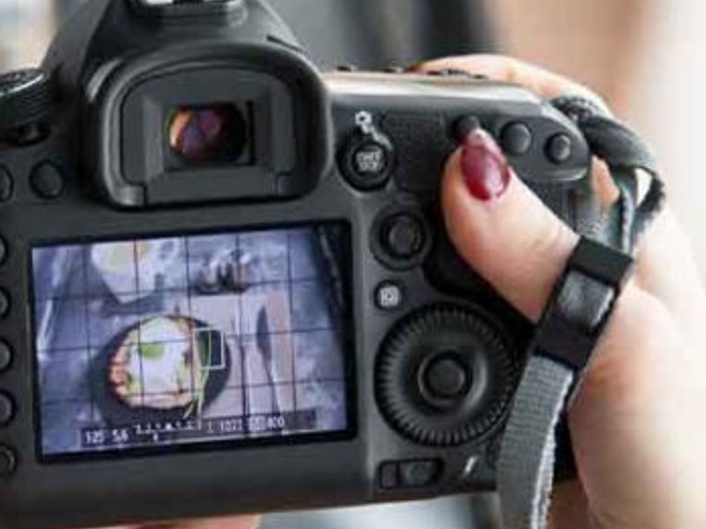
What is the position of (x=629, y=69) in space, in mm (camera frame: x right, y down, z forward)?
(165, -117, 1163)

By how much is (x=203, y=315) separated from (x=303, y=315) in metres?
0.03

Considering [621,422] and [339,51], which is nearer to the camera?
[621,422]

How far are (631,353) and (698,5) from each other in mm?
620

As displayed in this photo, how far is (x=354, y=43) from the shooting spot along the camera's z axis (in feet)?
3.80

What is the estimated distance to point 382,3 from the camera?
1.16m

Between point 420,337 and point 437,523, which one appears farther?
point 437,523

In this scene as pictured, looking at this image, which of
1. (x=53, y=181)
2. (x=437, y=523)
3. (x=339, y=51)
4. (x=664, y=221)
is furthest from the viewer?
(x=339, y=51)

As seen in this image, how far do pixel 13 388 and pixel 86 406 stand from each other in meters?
0.02

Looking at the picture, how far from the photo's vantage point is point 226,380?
563 mm

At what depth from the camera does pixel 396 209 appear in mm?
573

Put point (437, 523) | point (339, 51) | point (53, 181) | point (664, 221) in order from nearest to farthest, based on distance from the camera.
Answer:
point (53, 181) → point (664, 221) → point (437, 523) → point (339, 51)

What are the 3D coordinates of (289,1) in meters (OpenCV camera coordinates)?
(-0.04, -0.16, 1.17)

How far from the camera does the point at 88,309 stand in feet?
1.81

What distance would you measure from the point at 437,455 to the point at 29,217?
0.15 m

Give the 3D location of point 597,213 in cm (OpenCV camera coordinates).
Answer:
(7, -2, 59)

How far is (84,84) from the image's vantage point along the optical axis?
21.1 inches

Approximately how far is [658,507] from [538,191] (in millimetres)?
112

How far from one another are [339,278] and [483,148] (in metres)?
0.06

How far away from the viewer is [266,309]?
22.3 inches

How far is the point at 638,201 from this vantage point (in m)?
0.60

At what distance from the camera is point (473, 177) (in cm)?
56
